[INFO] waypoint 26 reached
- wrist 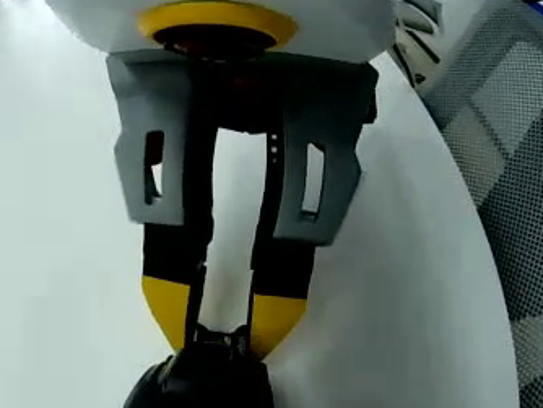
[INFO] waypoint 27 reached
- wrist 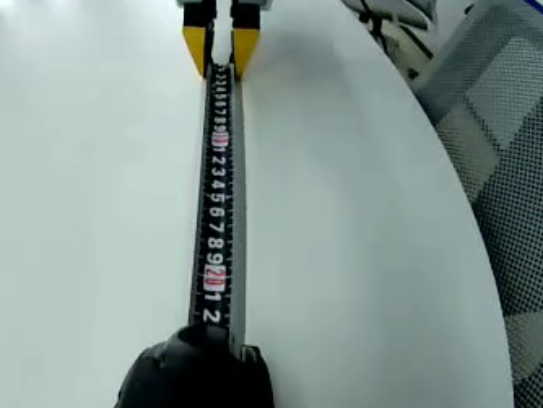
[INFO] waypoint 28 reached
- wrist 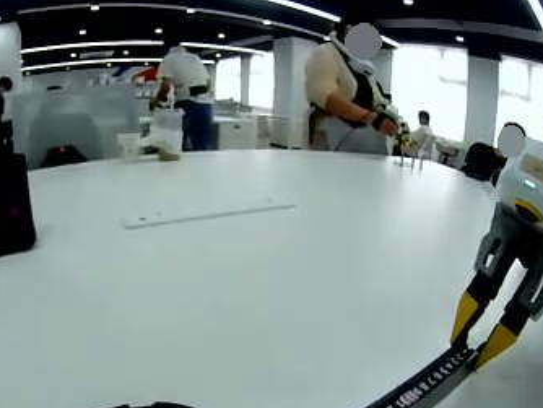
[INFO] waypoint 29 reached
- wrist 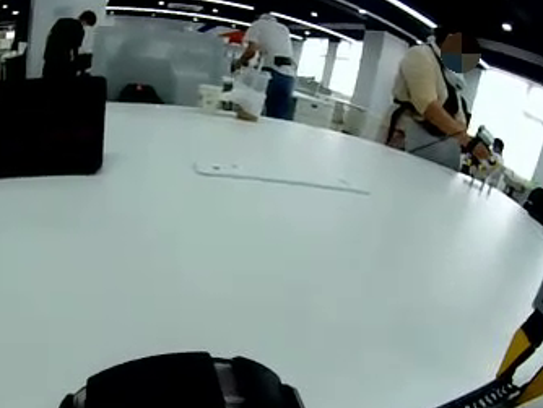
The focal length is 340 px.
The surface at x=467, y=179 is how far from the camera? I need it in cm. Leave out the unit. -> 146.9
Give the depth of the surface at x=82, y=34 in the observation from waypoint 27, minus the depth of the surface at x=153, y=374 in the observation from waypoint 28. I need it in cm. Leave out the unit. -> 18.5
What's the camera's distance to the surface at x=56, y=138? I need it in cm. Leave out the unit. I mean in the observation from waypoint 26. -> 26.0
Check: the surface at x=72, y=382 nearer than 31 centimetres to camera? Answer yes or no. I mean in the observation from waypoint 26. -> yes
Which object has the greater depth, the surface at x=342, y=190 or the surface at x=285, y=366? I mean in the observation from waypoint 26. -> surface at x=285, y=366
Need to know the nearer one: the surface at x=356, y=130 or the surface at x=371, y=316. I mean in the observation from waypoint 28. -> surface at x=371, y=316
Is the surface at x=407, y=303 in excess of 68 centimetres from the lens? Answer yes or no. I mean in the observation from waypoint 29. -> no
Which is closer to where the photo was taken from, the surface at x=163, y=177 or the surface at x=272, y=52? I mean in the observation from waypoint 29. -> surface at x=163, y=177
